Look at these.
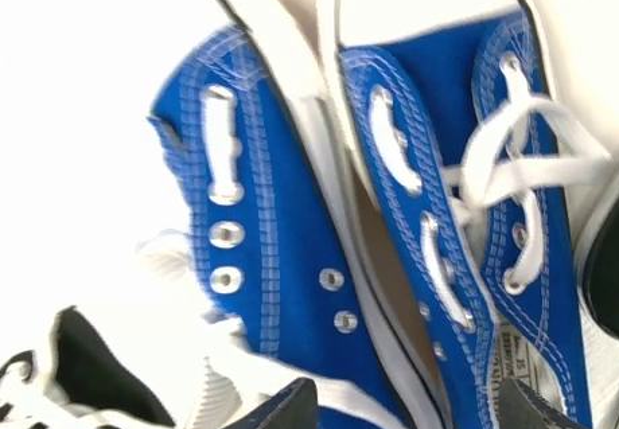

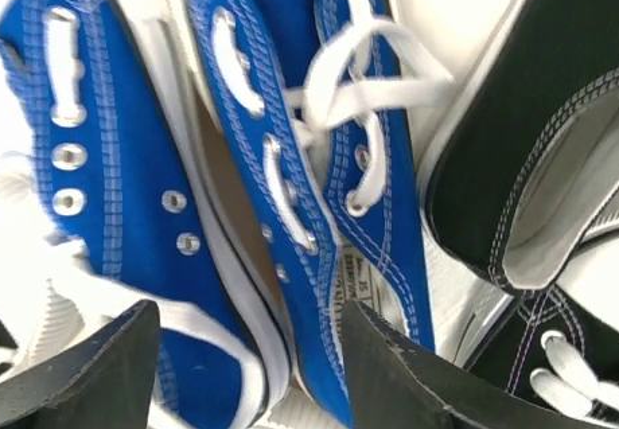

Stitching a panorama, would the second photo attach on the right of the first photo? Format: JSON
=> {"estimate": "yes"}
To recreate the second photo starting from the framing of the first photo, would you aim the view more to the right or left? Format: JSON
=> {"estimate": "right"}
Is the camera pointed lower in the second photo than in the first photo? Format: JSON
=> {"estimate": "yes"}
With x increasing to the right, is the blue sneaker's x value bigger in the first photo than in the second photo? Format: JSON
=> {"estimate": "yes"}
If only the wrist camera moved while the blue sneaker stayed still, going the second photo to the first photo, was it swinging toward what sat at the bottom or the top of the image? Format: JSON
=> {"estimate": "the top"}
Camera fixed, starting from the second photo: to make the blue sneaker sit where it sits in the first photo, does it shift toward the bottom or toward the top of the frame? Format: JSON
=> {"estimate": "toward the bottom"}
